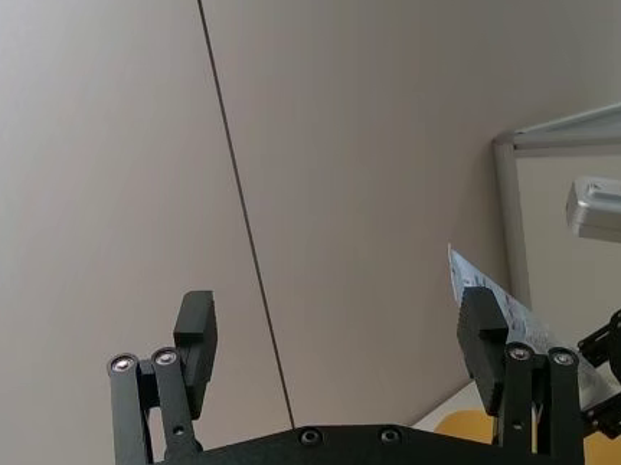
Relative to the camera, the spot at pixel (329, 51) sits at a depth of 51.5 centimetres.
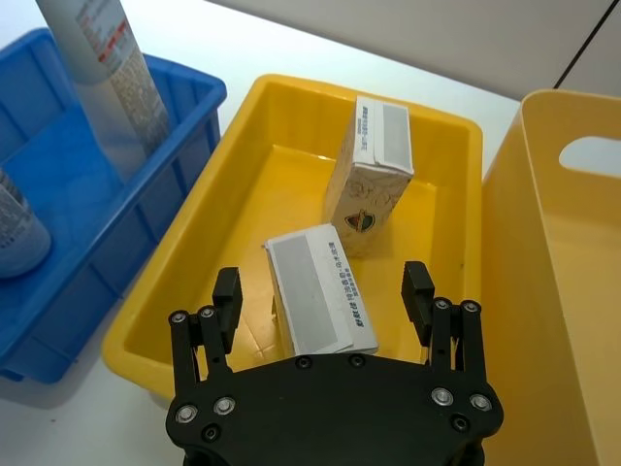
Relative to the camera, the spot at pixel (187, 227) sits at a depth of 22.3 centimetres.
